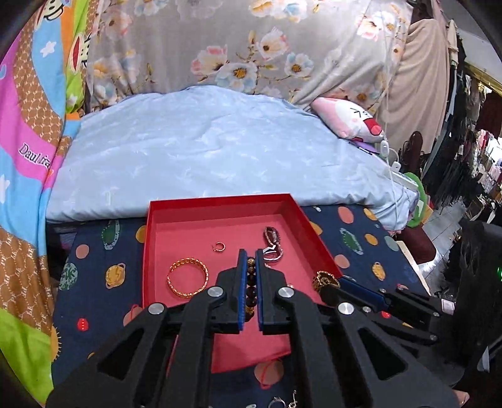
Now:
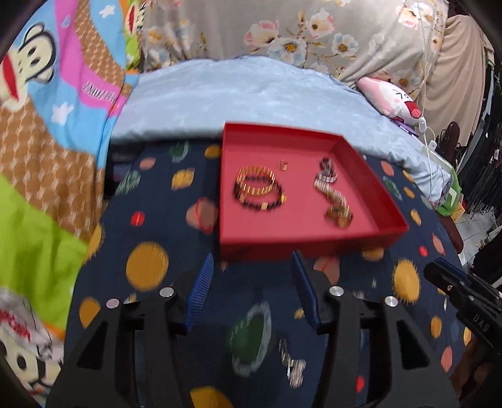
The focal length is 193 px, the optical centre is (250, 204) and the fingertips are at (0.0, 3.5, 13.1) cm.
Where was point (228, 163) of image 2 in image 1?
[158, 250]
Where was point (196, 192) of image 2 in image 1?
[130, 290]
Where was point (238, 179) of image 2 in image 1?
[166, 277]
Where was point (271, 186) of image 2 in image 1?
[204, 280]
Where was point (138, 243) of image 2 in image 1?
[88, 350]
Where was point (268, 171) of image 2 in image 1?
[199, 261]
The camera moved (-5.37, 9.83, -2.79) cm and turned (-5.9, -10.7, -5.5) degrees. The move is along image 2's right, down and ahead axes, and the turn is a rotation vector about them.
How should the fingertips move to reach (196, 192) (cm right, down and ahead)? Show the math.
Same point in image 1: (130, 290)
Lens distortion: too large to triangulate
Depth: about 26.4 cm
Right of the camera: about -7.6 cm
Down from the camera: about -1.6 cm
Offset = (right, down, depth) - fingertips = (-7.6, -1.6, 26.4) - (0.0, 3.5, 13.1) = (-7.6, -5.1, 13.3) cm
Would the fingertips close on that exact spot? no
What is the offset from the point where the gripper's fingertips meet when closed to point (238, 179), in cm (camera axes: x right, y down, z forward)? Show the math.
Same point in image 1: (166, 277)
Lens distortion: too large to triangulate
Depth: about 27.3 cm
Right of the camera = (x - centre x) * depth / focal length = (238 - 250) * 27.3 / 193 = -1.7 cm
Down from the camera = (y - centre y) * depth / focal length = (179 - 204) * 27.3 / 193 = -3.5 cm
Offset = (right, down, depth) - fingertips = (-1.7, -3.5, 27.3) - (0.0, 3.5, 13.1) = (-1.7, -7.0, 14.2) cm
Would the fingertips close on that exact spot? no
